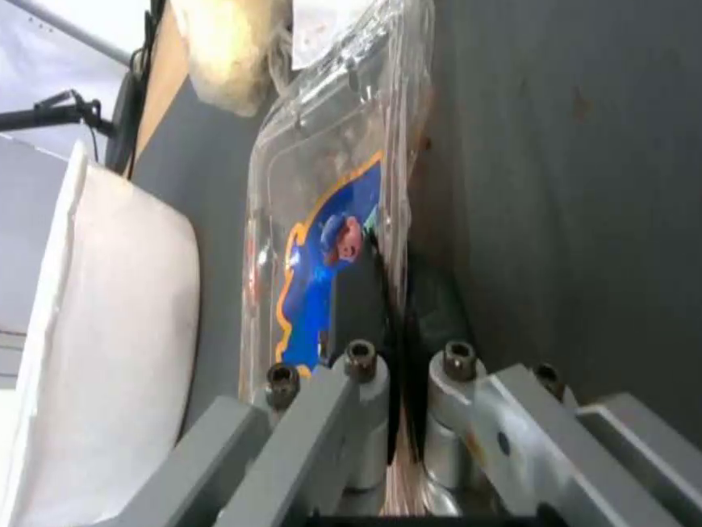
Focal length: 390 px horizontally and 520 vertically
| real distance the spot at pixel column 653, row 254 to the spot at pixel column 14, row 136 | 135.1 cm |
| farther from viewpoint the spot at pixel column 215, row 297 vs the spot at pixel column 583, row 43 | The spot at pixel column 215, row 297 |
| the spot at pixel column 653, row 254 distance from viewpoint | 8.9 cm |
| the spot at pixel column 583, row 43 to the spot at pixel column 631, row 370 dist | 6.7 cm |
| more remote of the spot at pixel column 234, row 246 and the spot at pixel column 14, row 136 | The spot at pixel column 14, row 136 |
| nearer the camera, the spot at pixel column 631, row 370 or the spot at pixel column 38, row 187 | The spot at pixel column 631, row 370 |
| the spot at pixel column 215, row 297–the spot at pixel column 38, row 187 distance | 105.6 cm |
